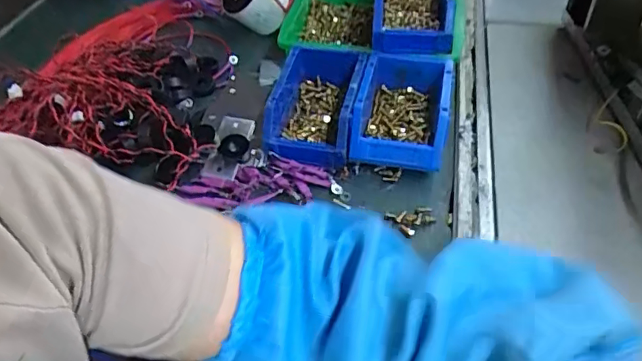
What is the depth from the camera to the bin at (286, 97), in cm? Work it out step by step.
Edges: (325, 48), (300, 162)
True span across the line of sight ≈ 14.8 cm
Span in the image = √((325 - 300)² + (162 - 48)²) = 117 px
Focal length ≈ 510 px
Distance = focal length × true span / span in the image = 510 × 14.8 / 117 = 64.5 cm
